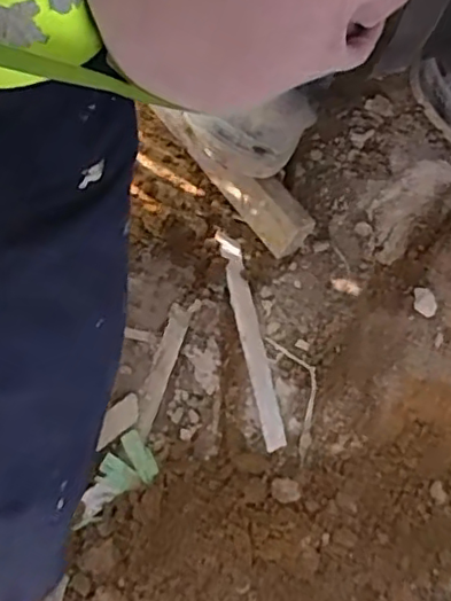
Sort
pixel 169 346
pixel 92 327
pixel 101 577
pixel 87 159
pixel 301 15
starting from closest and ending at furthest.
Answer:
1. pixel 301 15
2. pixel 87 159
3. pixel 92 327
4. pixel 101 577
5. pixel 169 346

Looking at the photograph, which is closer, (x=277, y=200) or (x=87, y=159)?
(x=87, y=159)

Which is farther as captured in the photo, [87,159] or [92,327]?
[92,327]

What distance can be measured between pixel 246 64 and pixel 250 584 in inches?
14.81

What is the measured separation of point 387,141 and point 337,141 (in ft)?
0.142

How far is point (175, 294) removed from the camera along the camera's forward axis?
1.853 feet

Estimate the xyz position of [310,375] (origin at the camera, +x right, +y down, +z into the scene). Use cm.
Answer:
(6.6, 5.7, 55.2)

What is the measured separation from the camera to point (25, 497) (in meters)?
0.342

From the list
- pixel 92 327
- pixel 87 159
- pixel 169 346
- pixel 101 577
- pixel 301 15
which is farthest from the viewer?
pixel 169 346

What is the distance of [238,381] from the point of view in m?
0.558

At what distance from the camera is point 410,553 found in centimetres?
50.8

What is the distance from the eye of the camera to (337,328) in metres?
0.563

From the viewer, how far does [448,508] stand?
1.670 ft

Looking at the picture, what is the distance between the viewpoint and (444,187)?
58.0 cm

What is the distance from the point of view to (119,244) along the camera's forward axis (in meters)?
0.351

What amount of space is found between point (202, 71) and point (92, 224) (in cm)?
11.5

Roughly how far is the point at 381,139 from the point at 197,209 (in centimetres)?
17.4

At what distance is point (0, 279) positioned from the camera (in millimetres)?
307

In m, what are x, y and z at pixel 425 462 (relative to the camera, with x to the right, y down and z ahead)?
(0.145, 0.115, 0.519)

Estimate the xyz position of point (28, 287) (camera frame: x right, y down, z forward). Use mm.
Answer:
(-89, -7, 314)

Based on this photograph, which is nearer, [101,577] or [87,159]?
[87,159]

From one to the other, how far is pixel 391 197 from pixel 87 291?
0.322m

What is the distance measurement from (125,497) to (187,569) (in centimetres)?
6.9
